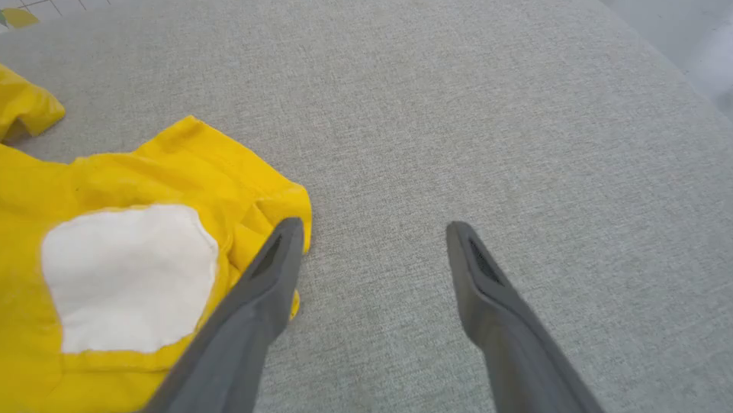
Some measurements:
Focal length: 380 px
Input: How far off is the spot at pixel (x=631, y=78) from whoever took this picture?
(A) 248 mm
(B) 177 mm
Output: A
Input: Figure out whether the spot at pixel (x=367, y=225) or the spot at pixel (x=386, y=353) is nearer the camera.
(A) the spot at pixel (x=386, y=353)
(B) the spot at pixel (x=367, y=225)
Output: A
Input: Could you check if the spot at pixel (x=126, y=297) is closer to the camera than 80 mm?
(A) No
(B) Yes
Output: A
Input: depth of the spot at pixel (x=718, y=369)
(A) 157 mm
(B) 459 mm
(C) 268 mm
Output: A
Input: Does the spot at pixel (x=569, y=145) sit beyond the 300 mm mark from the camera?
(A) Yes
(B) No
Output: B
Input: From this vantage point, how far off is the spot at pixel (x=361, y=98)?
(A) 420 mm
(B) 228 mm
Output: B
